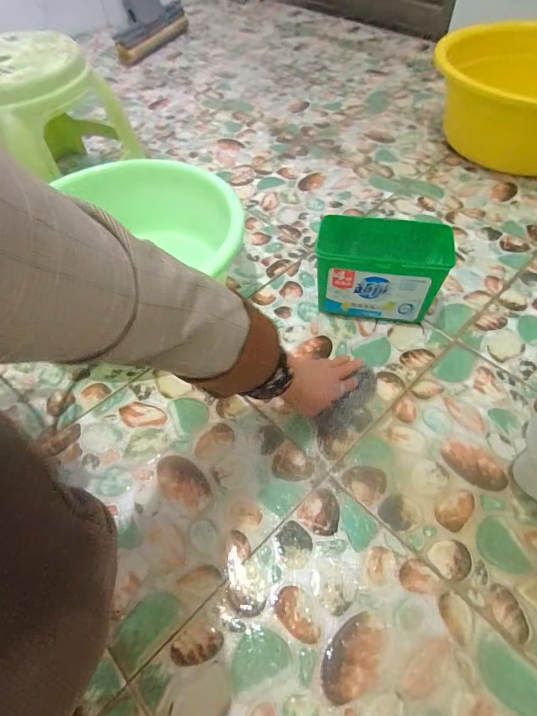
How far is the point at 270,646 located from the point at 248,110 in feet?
3.876

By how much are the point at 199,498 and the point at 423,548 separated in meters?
0.268

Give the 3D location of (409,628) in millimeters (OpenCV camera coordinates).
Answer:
(146, 280, 412)

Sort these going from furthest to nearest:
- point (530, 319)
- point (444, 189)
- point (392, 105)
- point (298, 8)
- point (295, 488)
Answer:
point (298, 8) → point (392, 105) → point (444, 189) → point (530, 319) → point (295, 488)

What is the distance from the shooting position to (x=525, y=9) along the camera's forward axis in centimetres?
107.4

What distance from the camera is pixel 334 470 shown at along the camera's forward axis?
0.509 meters

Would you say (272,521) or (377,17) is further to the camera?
(377,17)

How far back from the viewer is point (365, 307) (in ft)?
2.031

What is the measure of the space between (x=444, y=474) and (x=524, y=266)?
0.425 meters

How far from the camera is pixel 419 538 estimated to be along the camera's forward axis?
0.460 m

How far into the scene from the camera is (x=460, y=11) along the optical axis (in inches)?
45.61

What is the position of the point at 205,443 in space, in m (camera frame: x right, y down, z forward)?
(-0.086, 0.115, 0.539)

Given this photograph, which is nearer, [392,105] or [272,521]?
[272,521]

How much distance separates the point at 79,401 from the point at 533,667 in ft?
2.020

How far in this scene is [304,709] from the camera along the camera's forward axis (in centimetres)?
37.5

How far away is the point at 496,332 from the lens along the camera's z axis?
612mm

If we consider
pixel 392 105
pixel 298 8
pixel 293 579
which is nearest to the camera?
pixel 293 579

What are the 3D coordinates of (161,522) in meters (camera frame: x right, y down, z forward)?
(-0.129, 0.198, 0.479)

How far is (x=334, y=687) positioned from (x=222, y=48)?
5.559 feet

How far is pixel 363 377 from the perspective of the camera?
576mm

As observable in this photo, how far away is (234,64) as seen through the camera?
1307mm

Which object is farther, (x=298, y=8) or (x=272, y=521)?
(x=298, y=8)

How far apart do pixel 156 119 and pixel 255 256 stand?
24.56 inches
